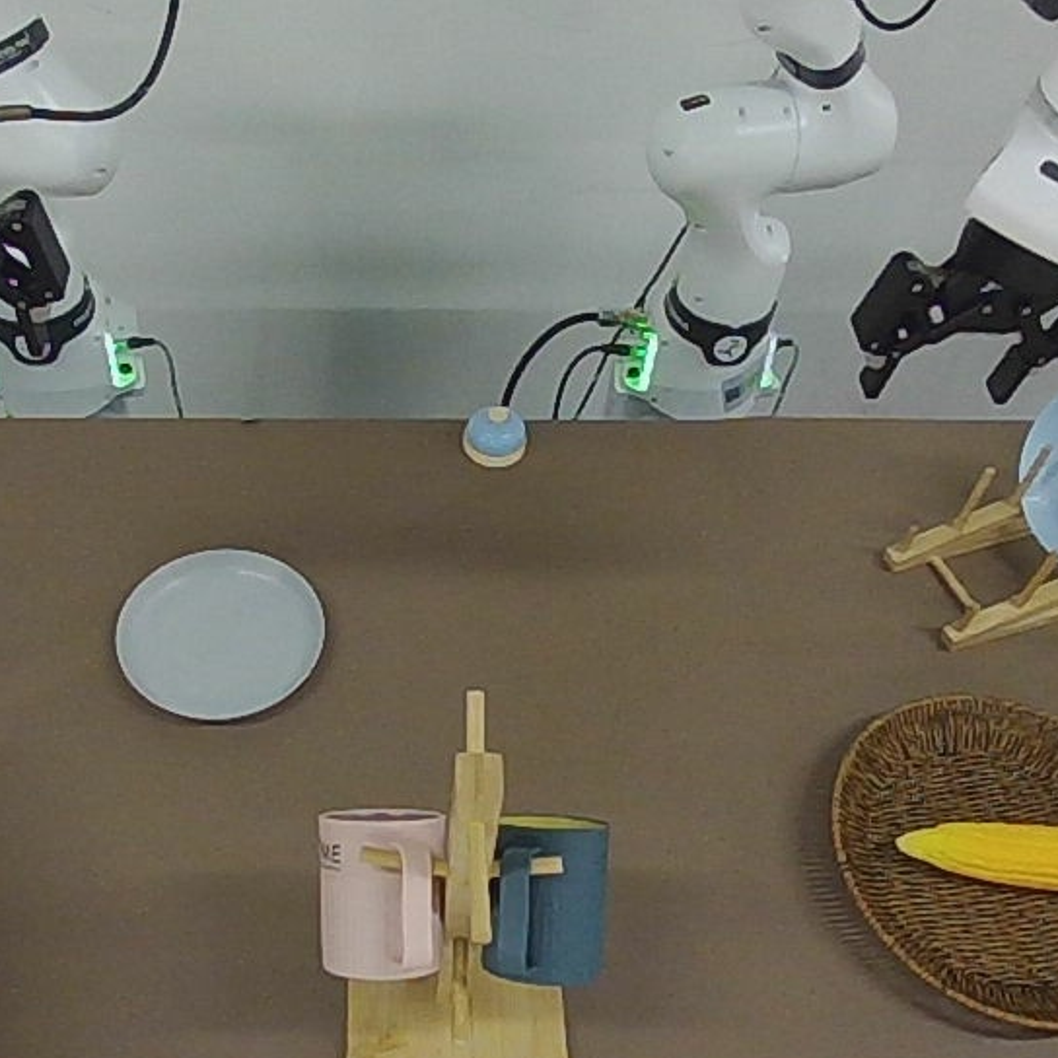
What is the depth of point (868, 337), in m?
0.747
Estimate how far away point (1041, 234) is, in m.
0.610
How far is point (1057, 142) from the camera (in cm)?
61.9
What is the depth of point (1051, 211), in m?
0.608
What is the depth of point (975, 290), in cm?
71.9
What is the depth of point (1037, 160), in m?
0.619
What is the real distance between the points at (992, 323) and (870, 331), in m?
0.077
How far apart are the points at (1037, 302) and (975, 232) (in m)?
0.073
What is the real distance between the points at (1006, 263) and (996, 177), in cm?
7.8
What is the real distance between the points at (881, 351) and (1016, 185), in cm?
15.6
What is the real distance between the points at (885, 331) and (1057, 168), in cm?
14.2
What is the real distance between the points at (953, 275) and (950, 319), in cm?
2.7
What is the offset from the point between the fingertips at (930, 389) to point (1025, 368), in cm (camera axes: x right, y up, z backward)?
5.0, 0.8, 2.9
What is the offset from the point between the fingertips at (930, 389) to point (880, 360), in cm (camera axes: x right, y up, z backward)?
-5.0, 1.1, 3.8
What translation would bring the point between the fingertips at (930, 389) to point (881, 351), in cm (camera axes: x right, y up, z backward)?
-5.2, 1.5, 4.6
